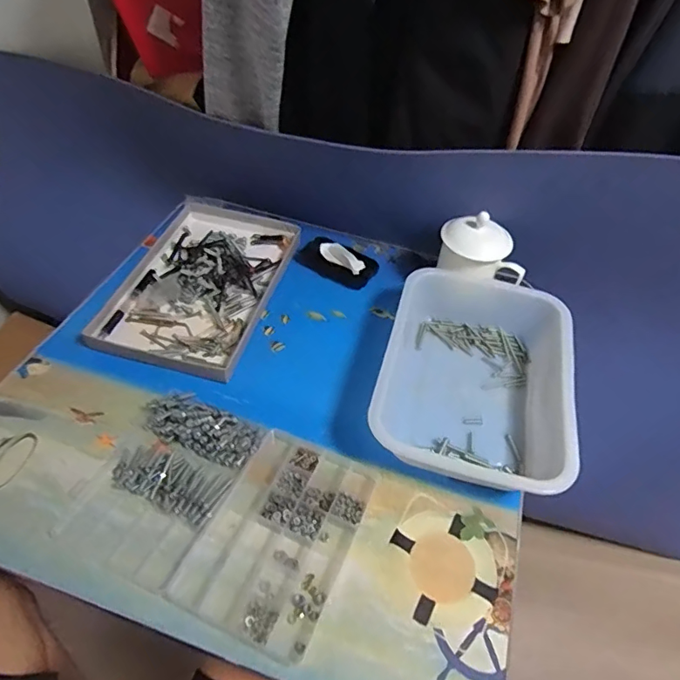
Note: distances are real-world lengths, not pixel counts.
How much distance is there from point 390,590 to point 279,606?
0.332 ft

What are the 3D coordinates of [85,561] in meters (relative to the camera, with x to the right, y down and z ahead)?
(-0.233, 0.203, 0.456)

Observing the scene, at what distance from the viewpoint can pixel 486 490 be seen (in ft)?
1.75

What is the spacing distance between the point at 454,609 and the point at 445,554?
0.159 ft

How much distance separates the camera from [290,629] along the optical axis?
0.43m

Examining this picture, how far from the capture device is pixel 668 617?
3.090 feet

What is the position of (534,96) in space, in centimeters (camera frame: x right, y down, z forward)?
(22.7, -28.4, 58.1)

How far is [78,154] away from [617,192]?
2.963 ft

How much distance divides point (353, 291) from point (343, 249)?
62 millimetres

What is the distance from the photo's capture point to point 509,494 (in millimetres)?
529

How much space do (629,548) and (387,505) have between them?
815 mm

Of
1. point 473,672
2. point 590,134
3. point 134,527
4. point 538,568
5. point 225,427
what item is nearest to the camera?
point 473,672

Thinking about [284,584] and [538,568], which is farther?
[538,568]

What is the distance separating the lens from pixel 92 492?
49.6cm

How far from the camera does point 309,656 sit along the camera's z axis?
0.42m

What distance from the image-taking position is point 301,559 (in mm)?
471

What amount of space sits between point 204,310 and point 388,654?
44.7 cm

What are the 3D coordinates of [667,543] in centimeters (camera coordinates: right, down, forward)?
(66.0, 41.0, 100.4)

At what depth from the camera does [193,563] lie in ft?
1.50

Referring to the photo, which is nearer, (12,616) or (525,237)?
(12,616)

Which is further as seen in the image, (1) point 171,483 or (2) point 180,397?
(2) point 180,397

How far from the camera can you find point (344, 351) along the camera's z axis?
660 millimetres

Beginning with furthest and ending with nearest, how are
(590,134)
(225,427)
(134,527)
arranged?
1. (590,134)
2. (225,427)
3. (134,527)
